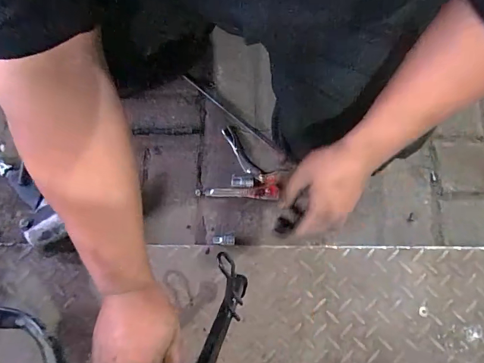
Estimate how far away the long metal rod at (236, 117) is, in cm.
72.9
